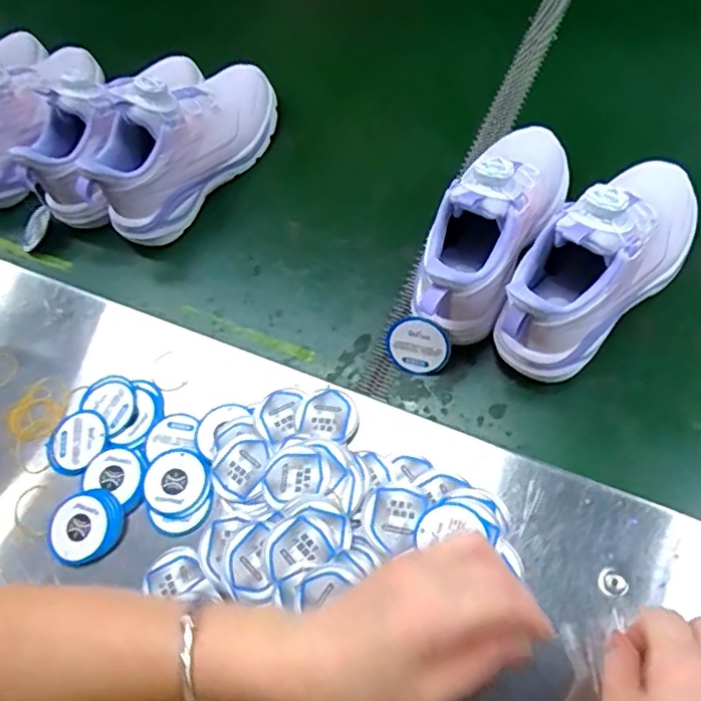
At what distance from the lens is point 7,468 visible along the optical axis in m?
0.484

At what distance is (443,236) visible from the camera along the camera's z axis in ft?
1.530

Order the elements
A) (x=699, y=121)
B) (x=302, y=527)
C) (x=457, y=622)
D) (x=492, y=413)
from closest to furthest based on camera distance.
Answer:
(x=457, y=622), (x=302, y=527), (x=492, y=413), (x=699, y=121)

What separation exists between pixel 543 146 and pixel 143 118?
337 millimetres

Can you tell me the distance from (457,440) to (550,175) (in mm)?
226

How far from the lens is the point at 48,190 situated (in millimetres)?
570

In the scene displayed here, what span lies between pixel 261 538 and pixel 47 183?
0.378 meters

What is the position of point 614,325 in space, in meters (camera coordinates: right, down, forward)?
(0.197, -0.018, 0.465)

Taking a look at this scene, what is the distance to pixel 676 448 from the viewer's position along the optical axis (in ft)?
1.429

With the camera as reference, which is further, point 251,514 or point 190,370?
point 190,370

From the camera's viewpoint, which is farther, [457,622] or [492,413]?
[492,413]

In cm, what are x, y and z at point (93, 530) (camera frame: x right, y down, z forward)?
(-18.3, 12.9, 44.5)

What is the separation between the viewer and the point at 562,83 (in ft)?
1.921

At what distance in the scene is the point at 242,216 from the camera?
0.603m

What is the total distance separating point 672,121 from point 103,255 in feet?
1.759

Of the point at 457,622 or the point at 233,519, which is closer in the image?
the point at 457,622

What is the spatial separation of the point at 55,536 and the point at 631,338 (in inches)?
17.55

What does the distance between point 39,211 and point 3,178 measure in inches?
1.74

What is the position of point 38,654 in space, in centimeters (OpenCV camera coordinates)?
(-15.8, 15.4, 31.6)

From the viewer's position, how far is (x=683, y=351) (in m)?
0.457

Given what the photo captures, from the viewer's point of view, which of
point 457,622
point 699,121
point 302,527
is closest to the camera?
point 457,622

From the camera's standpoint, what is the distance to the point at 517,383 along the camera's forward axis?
1.559 feet

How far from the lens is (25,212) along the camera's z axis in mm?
608
